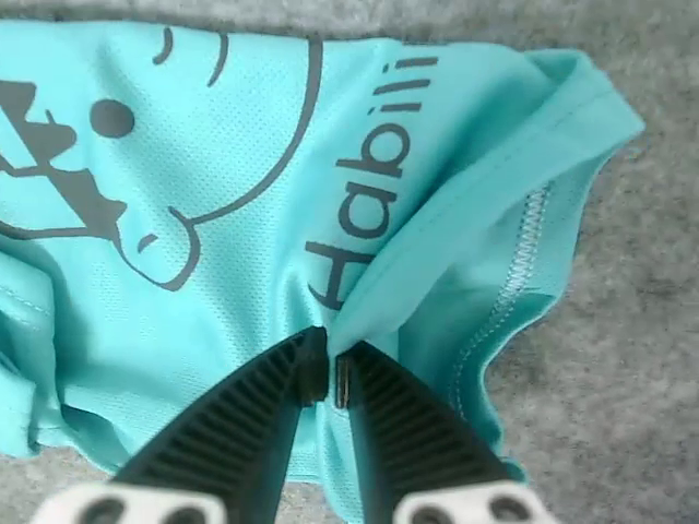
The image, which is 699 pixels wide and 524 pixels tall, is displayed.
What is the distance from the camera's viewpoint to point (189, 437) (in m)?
0.089

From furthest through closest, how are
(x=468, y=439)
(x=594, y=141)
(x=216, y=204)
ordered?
(x=216, y=204)
(x=594, y=141)
(x=468, y=439)

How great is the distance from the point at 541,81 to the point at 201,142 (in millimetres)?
90

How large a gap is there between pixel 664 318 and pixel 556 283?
48 mm

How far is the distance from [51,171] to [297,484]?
0.459 feet

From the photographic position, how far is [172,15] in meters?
0.131

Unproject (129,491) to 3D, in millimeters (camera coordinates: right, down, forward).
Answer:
(-34, 34, 72)

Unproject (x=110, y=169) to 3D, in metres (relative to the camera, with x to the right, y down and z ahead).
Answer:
(-0.070, -0.026, 0.140)

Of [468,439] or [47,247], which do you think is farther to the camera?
[47,247]

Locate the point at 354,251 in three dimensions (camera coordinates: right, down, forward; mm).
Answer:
(-2, -3, 134)

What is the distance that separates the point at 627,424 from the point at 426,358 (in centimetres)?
8.5

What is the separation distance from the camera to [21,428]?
0.560 ft

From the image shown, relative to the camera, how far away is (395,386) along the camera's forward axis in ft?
0.354

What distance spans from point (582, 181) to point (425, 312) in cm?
5.5

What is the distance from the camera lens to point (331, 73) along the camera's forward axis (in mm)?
128

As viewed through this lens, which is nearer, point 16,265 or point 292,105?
point 292,105

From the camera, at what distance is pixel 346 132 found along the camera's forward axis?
131 millimetres

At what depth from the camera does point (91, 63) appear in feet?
0.426

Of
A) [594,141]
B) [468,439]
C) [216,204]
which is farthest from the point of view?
[216,204]

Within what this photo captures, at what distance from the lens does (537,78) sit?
12.0 centimetres

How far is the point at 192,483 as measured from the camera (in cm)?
8.0

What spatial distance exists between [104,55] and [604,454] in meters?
0.209

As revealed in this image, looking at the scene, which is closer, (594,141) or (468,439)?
(468,439)
